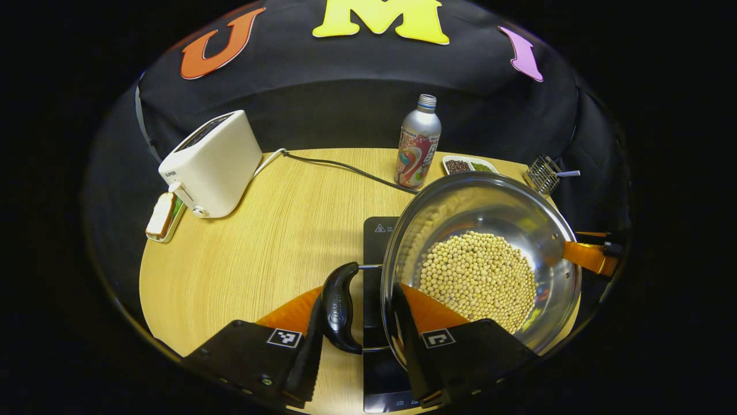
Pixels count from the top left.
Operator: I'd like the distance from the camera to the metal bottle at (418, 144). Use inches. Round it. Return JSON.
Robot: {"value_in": 9}
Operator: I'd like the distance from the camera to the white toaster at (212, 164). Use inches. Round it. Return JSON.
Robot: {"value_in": 8}
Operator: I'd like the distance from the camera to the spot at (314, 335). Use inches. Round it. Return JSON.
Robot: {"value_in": 3}
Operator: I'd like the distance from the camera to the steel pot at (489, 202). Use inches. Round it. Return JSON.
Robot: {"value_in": 7}
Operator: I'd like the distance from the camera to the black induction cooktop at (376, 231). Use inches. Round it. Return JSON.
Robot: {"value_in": 10}
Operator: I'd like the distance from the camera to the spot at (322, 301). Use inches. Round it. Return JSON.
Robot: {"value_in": 4}
